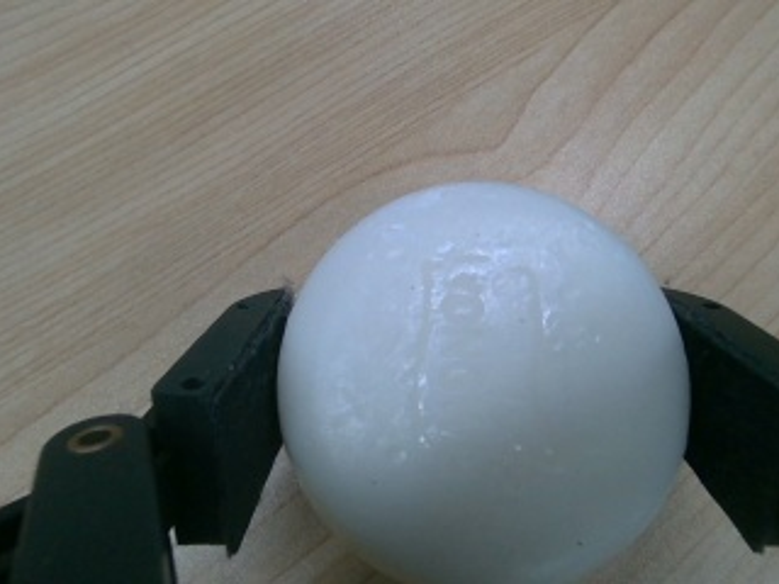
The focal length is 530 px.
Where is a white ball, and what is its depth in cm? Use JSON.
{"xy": [483, 383], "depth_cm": 6.8}
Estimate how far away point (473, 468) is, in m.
0.065
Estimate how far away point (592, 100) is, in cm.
12.9
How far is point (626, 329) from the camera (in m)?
0.073
